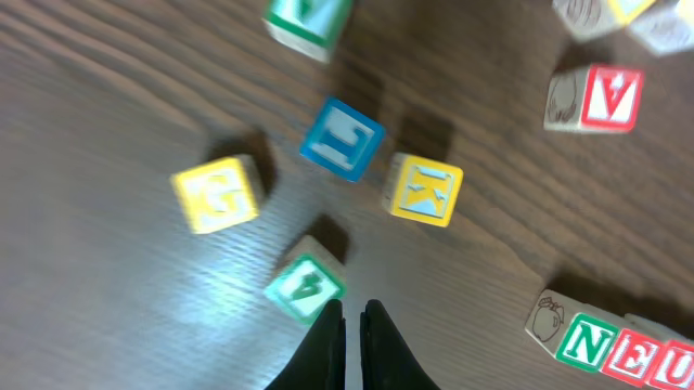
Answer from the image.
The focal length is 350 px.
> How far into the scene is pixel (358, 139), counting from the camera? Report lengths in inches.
The z-distance from the camera to pixel (358, 139) is 6.5 in.
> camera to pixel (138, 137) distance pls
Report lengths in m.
Looking through the camera, pixel (138, 137) is about 0.185 m away.
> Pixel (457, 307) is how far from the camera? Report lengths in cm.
In camera coordinates, pixel (457, 307) has a depth of 21.5 cm.
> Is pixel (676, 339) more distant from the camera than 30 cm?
No
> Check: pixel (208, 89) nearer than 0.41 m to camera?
Yes
